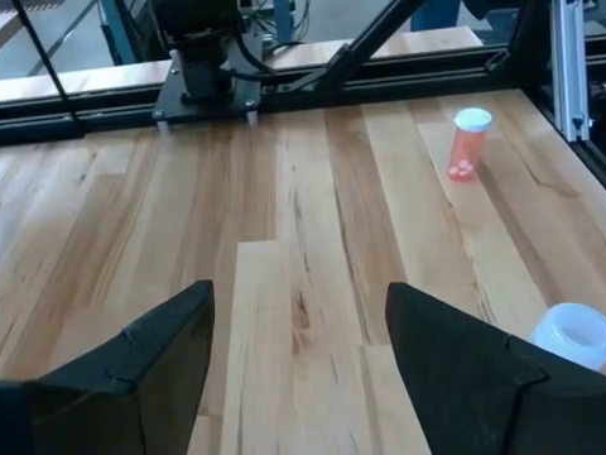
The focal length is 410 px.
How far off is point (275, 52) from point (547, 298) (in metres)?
0.479

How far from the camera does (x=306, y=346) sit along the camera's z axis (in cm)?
28.9

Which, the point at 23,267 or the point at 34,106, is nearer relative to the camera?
the point at 23,267

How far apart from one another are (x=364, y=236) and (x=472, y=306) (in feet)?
0.330

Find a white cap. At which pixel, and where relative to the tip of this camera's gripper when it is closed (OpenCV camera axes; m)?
(472,120), offset (0.142, -0.111, 0.249)

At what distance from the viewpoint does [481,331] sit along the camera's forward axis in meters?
0.079

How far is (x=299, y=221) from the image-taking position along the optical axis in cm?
37.4

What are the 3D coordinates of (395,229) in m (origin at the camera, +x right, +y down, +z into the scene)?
(0.079, 0.002, 0.360)

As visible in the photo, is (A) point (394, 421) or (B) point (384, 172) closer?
(A) point (394, 421)

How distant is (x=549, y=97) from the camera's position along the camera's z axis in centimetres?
47.4

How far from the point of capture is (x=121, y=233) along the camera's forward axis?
1.241 feet

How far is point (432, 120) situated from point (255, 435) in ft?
1.226

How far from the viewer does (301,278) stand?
0.329 m

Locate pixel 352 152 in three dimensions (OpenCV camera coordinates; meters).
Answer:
(0.052, -0.079, 0.439)

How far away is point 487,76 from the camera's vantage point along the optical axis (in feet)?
1.610

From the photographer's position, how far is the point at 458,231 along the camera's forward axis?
0.353 meters

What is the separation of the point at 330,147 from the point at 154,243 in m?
0.211

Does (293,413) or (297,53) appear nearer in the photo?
(293,413)

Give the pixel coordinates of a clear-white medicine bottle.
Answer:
(573, 336)
